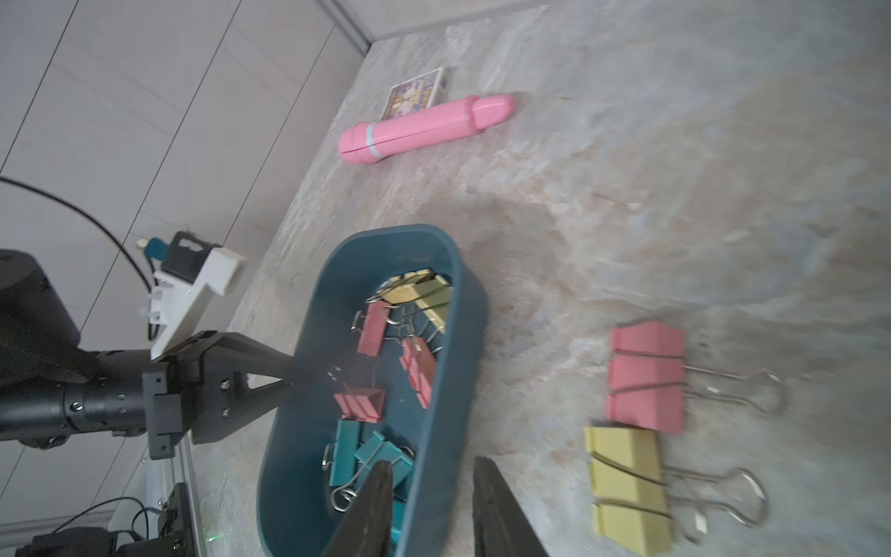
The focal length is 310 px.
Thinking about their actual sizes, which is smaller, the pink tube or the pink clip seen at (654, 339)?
the pink clip

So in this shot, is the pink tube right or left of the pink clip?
left

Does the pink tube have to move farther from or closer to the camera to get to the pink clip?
closer

